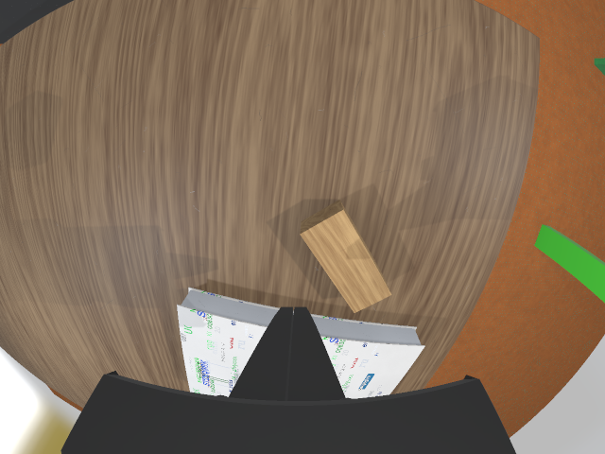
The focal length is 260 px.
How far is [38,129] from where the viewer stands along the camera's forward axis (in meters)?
0.141

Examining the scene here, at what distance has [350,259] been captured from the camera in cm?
15.4

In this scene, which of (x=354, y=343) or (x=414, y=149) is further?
(x=354, y=343)

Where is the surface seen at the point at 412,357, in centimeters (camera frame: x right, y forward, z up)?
(9.1, 18.4, -10.8)

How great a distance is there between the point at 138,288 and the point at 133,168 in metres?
0.108

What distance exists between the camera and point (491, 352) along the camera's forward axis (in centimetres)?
153.0

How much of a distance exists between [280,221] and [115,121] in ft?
0.464

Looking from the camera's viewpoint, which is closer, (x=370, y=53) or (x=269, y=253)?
(x=370, y=53)

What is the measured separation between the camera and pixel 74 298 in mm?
212

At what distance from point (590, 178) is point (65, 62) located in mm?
2326

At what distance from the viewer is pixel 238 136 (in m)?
0.148

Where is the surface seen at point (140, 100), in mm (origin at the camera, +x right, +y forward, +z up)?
(-109, 138, 85)

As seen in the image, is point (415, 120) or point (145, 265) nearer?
point (415, 120)

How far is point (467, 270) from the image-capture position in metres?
0.178

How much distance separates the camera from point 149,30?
0.119 meters

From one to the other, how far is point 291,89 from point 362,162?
6.1 cm

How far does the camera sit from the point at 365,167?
0.502 feet
